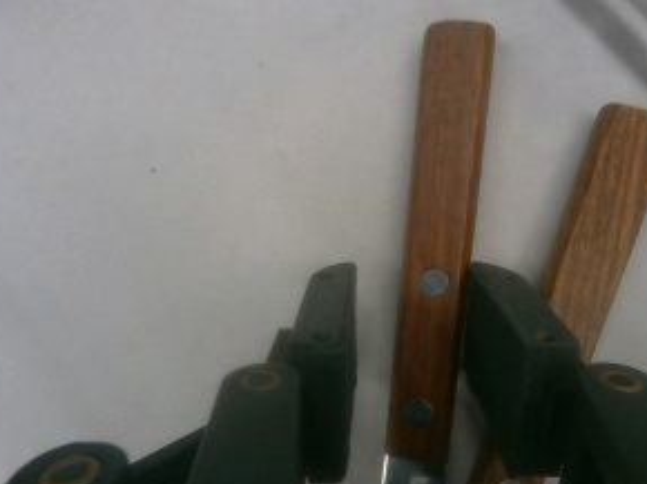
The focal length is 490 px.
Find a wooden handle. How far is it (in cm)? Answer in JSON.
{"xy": [458, 41], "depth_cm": 11.1}
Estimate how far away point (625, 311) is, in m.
0.11
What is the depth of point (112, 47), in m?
0.13
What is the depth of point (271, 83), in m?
0.12
